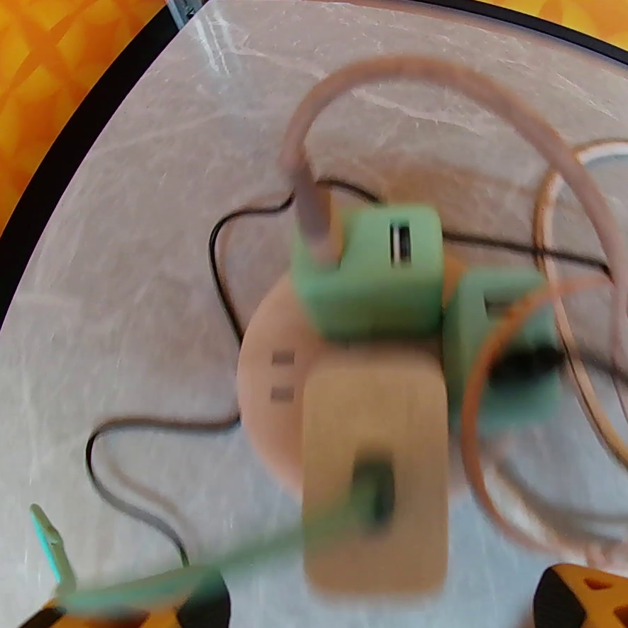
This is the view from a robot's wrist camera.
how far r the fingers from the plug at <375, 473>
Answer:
21 mm
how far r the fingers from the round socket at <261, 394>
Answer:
85 mm
